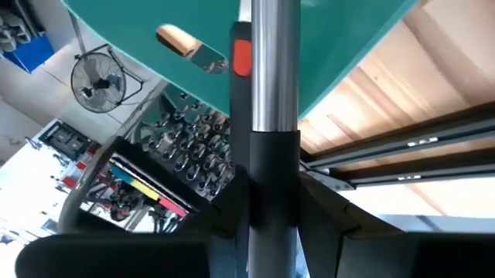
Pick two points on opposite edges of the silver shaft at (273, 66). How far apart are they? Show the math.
True size ≈ 1.6 cm
Opposite edges: (254, 66), (298, 66)
Size in pixels = 298 - 254 = 44 px
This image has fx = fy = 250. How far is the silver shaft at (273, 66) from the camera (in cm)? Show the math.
Distance = focal length × true size / size in pixels = 250 × 1.6 / 44 = 9.1 cm
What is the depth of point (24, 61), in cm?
270.8
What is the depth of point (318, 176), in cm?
39.9
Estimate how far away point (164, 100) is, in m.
0.212
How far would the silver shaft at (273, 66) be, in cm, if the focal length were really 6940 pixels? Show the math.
Distance = focal length × true size / size in pixels = 6940 × 1.6 / 44 = 252.4 cm
